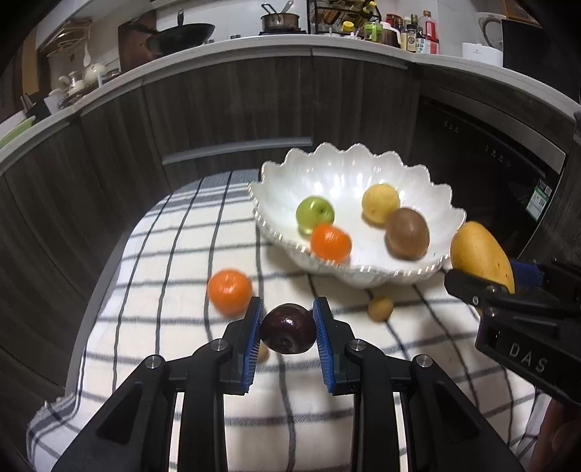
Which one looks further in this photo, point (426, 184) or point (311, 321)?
point (426, 184)

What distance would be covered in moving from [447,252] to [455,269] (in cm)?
11.2

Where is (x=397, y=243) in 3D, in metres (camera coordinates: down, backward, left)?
(-0.005, -0.239, -0.129)

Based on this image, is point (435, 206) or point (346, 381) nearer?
point (346, 381)

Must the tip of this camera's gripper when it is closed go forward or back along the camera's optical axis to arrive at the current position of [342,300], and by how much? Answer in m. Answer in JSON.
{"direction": "forward", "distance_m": 0.101}

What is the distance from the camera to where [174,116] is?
624mm

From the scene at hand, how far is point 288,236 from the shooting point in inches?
10.97

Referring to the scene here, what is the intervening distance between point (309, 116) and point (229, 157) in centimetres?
33.4

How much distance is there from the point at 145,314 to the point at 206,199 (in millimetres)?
235

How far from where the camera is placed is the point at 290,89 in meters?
0.612

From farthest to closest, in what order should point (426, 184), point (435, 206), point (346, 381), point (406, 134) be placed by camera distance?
point (406, 134) → point (426, 184) → point (435, 206) → point (346, 381)

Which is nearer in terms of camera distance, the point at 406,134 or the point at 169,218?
the point at 169,218

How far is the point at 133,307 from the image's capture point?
222mm

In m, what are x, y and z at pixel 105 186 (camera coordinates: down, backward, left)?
(-0.285, -0.752, 0.848)

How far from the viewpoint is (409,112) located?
657 millimetres

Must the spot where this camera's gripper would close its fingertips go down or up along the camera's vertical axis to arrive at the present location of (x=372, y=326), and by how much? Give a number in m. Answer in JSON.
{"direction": "down", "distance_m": 0.046}

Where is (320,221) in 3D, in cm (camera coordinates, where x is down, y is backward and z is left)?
(-3.1, -26.2, -3.9)

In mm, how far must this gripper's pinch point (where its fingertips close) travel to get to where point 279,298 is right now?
109

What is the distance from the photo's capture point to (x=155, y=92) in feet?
1.772

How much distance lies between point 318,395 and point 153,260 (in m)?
0.272

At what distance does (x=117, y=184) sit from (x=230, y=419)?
1049 millimetres

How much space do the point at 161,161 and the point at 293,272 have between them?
79.3 cm

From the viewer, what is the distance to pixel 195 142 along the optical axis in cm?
71.4

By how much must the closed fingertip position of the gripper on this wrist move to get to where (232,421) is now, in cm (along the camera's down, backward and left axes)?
(11.3, -1.2, 4.6)

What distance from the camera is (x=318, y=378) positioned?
0.564ft

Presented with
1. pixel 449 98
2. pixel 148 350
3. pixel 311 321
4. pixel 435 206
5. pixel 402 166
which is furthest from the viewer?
pixel 449 98

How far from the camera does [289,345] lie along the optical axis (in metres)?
0.104
